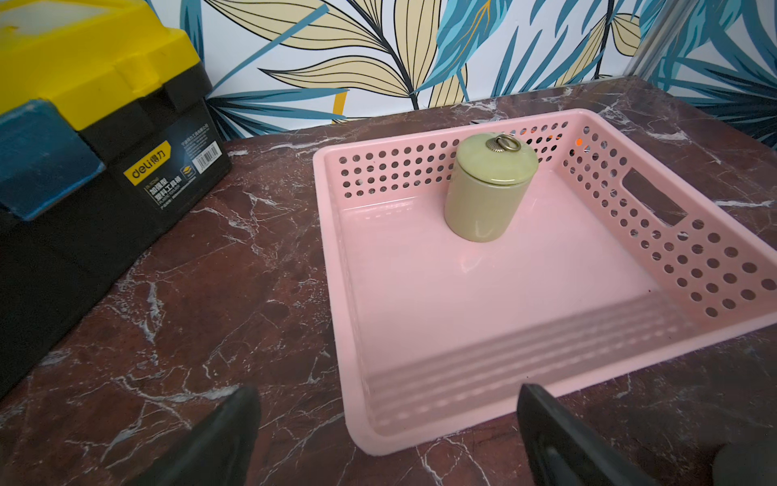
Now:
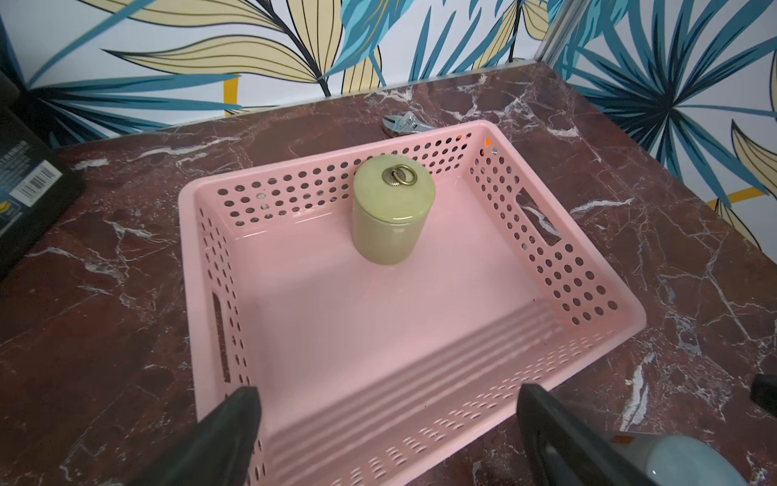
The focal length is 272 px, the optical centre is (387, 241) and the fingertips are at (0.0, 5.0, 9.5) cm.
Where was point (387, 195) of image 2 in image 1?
[492, 159]
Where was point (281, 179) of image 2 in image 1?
[390, 153]
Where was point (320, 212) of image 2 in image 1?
[413, 194]
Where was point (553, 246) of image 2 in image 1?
[675, 226]
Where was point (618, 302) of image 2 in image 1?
[775, 282]
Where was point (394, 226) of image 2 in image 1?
[497, 188]
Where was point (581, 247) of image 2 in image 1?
[718, 221]
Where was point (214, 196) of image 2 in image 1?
[336, 163]
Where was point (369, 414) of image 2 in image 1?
[459, 376]
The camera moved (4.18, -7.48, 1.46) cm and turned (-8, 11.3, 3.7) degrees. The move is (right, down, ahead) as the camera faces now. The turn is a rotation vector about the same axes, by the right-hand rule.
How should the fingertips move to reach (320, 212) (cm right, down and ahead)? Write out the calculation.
Match in image 1: (413, 194)
Lens distortion: small
With the camera's turn undone = (413, 194) rotated by (8, -11.3, -3.7) degrees = (355, 154)
Parallax in y = 154 − 212 = -58 px
Pixels from centre = 154 − 241 = -87 px
Depth = (focal length × move down − pixels from centre × move ahead) ÷ parallax = (272 × (-7.48) − (-87) × 1.46) ÷ (-58) = (-2034.56 − (-127.02)) ÷ (-58) = -1907.54 ÷ (-58) = 32.9 cm
Right of the camera ≈ -8.1 cm
Down from the camera ≈ -3.3 cm
From the fingertips = (right, down, depth) − fingertips = (-8.1, -3.3, 32.9) − (0.0, 5.0, 9.5) = (-8.1, -8.3, 23.4) cm
Would the fingertips close on that exact spot? no
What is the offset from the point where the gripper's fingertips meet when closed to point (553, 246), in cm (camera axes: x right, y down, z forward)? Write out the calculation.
Match in image 1: (675, 226)
Lens distortion: small
With the camera's turn undone = (675, 226) rotated by (8, -11.3, -3.7) degrees = (582, 178)
Parallax in y = 178 − 246 = -68 px
Pixels from centre = 178 − 241 = -63 px
Depth = (focal length × move down − pixels from centre × move ahead) ÷ parallax = (272 × (-7.48) − (-63) × 1.46) ÷ (-68) = (-2034.56 − (-91.98)) ÷ (-68) = -1942.58 ÷ (-68) = 28.6 cm
Right of the camera = (x − centre x) × depth ÷ focal length = (553 − 387) × 28.6 ÷ 272 = 17.5 cm
Down from the camera = (y − centre y) × depth ÷ focal length = (246 − 241) × 28.6 ÷ 272 = 0.5 cm
From the fingertips = (right, down, depth) − fingertips = (17.5, 0.5, 28.6) − (0.0, 5.0, 9.5) = (17.5, -4.5, 19.1) cm
Would the fingertips close on that exact spot? no
